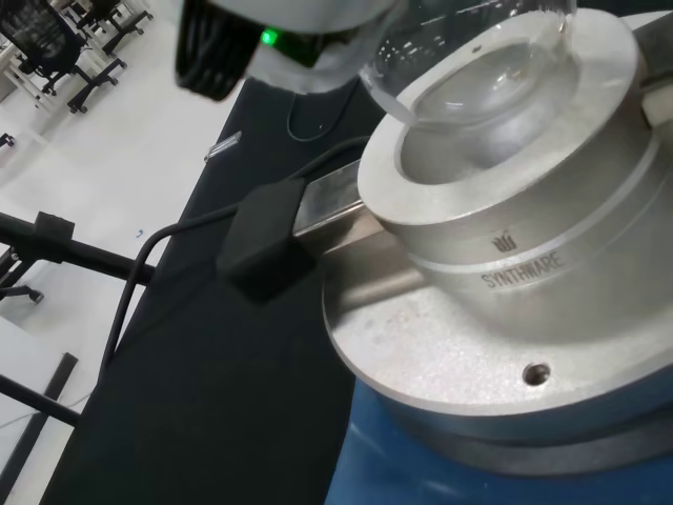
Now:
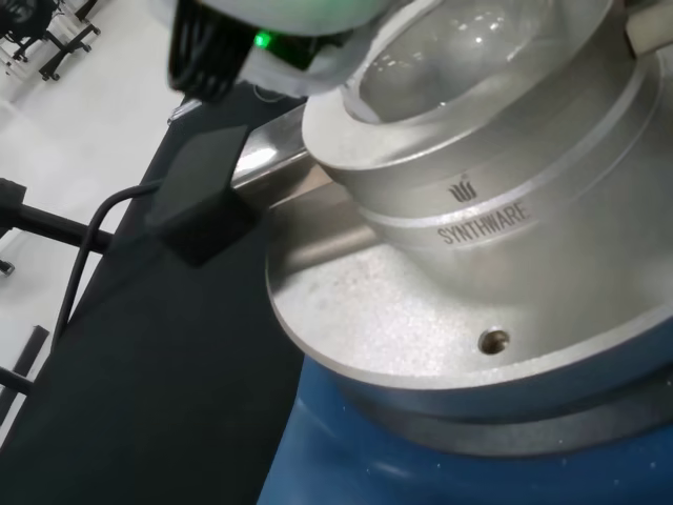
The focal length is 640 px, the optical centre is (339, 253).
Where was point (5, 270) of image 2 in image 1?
[35, 298]
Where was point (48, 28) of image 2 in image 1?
[77, 63]
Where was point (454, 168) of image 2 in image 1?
[498, 224]
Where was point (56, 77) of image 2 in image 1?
[84, 110]
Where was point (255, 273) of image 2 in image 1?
[295, 304]
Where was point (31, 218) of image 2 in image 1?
[81, 253]
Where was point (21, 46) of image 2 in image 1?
[50, 80]
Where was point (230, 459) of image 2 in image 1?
[280, 481]
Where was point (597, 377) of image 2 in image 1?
[627, 404]
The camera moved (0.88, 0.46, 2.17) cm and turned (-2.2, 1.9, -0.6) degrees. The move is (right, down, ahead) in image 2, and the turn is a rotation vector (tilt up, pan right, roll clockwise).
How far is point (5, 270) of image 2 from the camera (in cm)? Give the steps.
Match in image 1: (35, 298)
Lens distortion: small
With the camera's turn undone = (35, 298) rotated by (2.2, -1.9, 0.6) degrees = (9, 271)
Disparity in x = 9 - 5 = 4 px, too small to triangulate
Depth ~ 303.0 cm
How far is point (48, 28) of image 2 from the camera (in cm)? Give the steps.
Match in image 1: (77, 63)
Lens distortion: small
With the camera's turn undone = (77, 63) rotated by (2.2, -1.9, 0.6) degrees = (51, 30)
Disparity in x = 51 - 48 = 3 px, too small to triangulate
Depth ~ 604.9 cm
